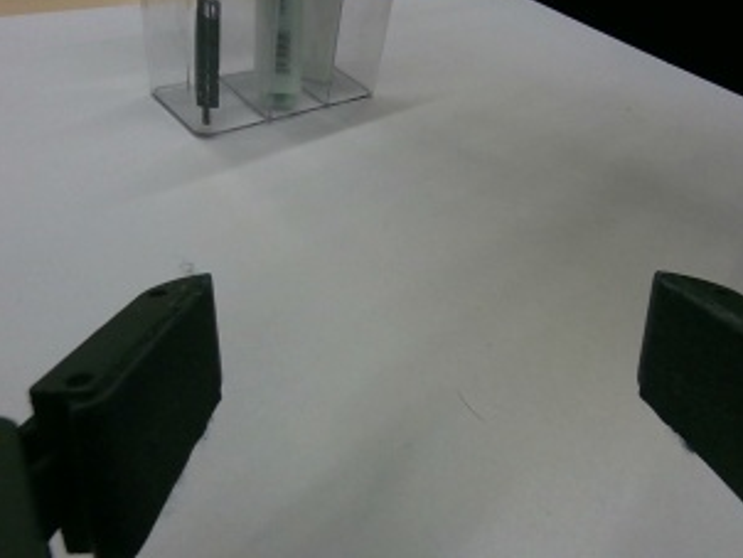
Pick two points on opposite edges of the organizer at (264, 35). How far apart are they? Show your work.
Actual span ~ 13.1 cm
Edges: (146, 51), (380, 51)
Apparent span = 380 - 146 = 234 px
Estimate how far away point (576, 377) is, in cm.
20.7
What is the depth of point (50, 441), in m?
0.06
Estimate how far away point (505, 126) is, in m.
0.36
